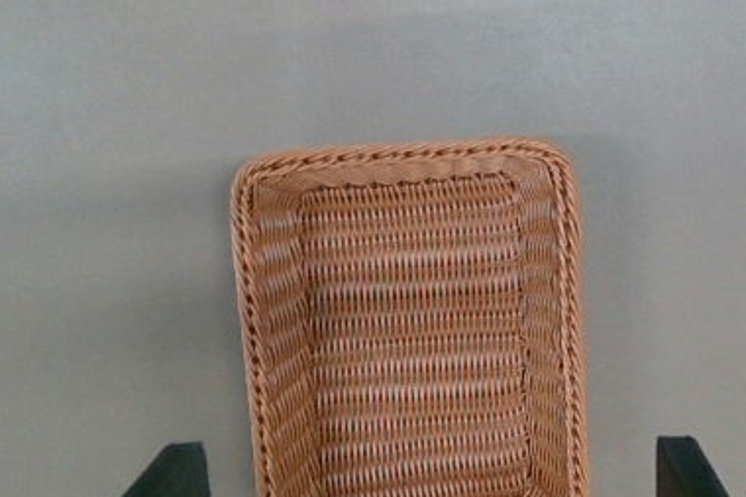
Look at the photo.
- What about the basket seen at (254, 372), within 40 inches of the jaw tips?
A) Yes
B) No
- A) Yes
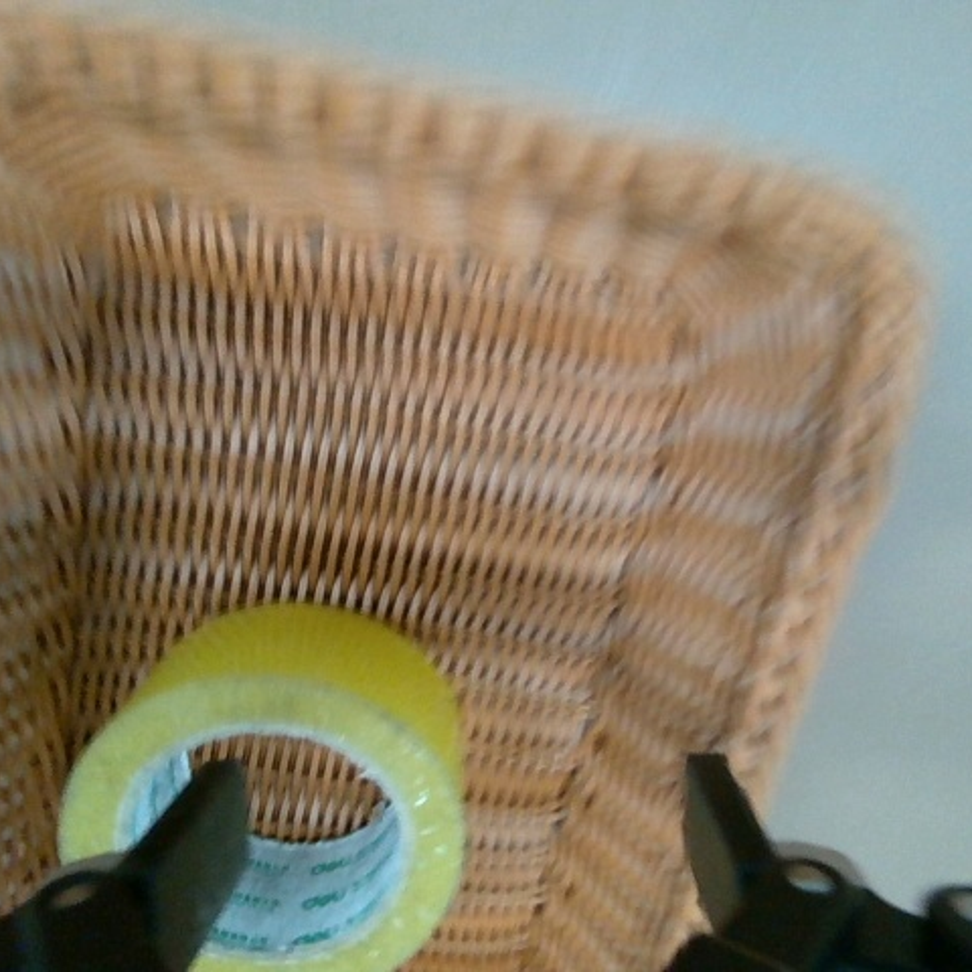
- What about the tape seen at (331, 677), within 4 inches of the jaw tips?
A) Yes
B) No
- A) Yes
